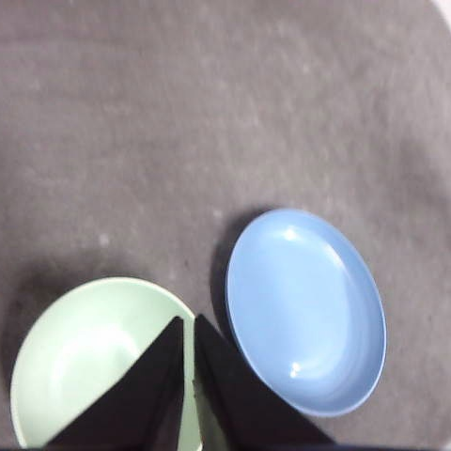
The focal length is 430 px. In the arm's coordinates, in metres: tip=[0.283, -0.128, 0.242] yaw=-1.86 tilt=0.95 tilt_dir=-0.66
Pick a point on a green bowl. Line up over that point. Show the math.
Green bowl: pixel (85, 361)
Where the gripper would land: (50, 405)
Offset right in the picture: about 0.022 m
Offset up in the picture: about 0.032 m
Picture right, in the arm's axes = (cos(yaw), sin(yaw)) = (cos(-1.86), sin(-1.86)) = (-0.285, -0.958)
Picture up, in the arm's axes = (-sin(yaw), cos(yaw)) = (0.958, -0.285)
Move = offset right * picture right + offset up * picture up = 0.022 * (-0.285, -0.958) + 0.032 * (0.958, -0.285) = (0.024, -0.030) m
Target = tip + move = (0.283, -0.128) + (0.024, -0.030) = (0.307, -0.158) m
Distance to move = sqrt(0.024^2 + (-0.030)^2) = 0.038 m
Already lined up (within 0.02 m)? 0.038 >= 0.02, so no
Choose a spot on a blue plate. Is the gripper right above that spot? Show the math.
Blue plate: pixel (305, 304)
Where the gripper would land: (50, 405)
Offset right in the picture: about 0.239 m
Offset up in the picture: about 0.105 m
Picture right, in the arm's axes = (cos(yaw), sin(yaw)) = (cos(-1.86), sin(-1.86)) = (-0.285, -0.958)
Picture up, in the arm's axes = (-sin(yaw), cos(yaw)) = (0.958, -0.285)
Move = offset right * picture right + offset up * picture up = 0.239 * (-0.285, -0.958) + 0.105 * (0.958, -0.285) = (0.032, -0.259) m
Target = tip + move = (0.283, -0.128) + (0.032, -0.259) = (0.315, -0.387) m
Distance to move = sqrt(0.032^2 + (-0.259)^2) = 0.261 m
Lined up (within 0.02 m)? 0.261 >= 0.02, so no
